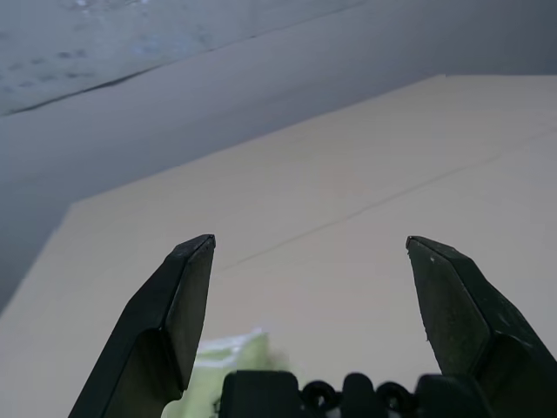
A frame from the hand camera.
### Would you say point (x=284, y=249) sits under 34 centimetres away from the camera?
no

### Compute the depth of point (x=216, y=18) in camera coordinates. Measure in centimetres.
91.4 centimetres

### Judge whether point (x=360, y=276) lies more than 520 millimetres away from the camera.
no

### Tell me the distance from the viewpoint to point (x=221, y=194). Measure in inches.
27.7 inches

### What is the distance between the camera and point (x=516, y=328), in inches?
2.9 inches

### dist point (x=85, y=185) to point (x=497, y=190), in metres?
1.010 metres

